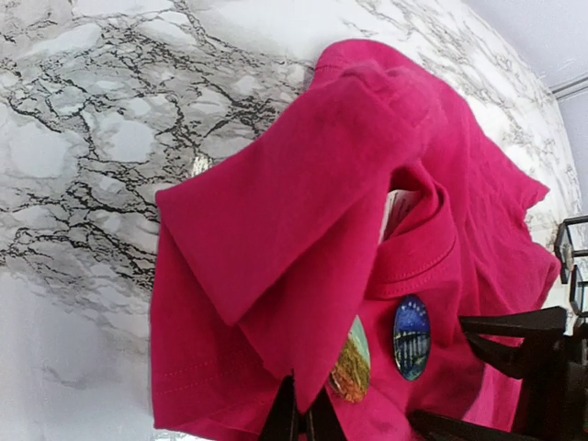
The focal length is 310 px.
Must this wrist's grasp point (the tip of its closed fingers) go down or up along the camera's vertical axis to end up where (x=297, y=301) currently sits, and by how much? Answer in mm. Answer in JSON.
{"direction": "up", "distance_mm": 30}

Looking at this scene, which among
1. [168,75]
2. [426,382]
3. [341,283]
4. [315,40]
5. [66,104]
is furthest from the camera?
[315,40]

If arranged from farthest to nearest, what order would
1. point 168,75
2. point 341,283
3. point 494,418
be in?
point 494,418 > point 168,75 > point 341,283

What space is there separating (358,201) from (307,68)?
0.125 m

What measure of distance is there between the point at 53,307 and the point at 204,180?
0.275ft

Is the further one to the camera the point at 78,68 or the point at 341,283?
the point at 78,68

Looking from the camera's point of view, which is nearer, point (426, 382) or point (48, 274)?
point (48, 274)

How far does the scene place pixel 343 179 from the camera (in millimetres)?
88

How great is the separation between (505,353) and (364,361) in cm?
13.2

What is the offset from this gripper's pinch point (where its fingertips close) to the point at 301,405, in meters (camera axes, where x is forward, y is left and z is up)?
(-0.018, 0.000, 0.005)

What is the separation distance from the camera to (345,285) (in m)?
0.087

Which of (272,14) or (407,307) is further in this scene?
(272,14)

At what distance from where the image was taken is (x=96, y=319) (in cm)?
10.5

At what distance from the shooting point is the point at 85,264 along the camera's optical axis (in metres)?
0.106

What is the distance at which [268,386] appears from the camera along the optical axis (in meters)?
0.117

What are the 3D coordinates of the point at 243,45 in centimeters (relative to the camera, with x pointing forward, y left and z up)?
(15.6, 3.2, 10.4)

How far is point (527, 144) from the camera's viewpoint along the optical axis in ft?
1.121

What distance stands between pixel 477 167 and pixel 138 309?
268 mm

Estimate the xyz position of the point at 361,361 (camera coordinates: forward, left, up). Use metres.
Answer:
(0.114, -0.025, -0.054)

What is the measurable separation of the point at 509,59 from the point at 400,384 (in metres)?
0.535

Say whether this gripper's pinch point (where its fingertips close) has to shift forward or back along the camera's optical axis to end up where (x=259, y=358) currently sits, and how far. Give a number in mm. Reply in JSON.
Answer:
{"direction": "forward", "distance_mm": 26}

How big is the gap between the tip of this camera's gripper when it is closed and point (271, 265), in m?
0.042

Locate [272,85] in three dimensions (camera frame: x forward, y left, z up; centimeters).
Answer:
(16.0, 1.5, 7.8)

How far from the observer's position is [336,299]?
0.086m

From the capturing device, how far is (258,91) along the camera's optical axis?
0.156 m

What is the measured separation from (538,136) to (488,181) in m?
0.271

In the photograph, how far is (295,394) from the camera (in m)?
0.078
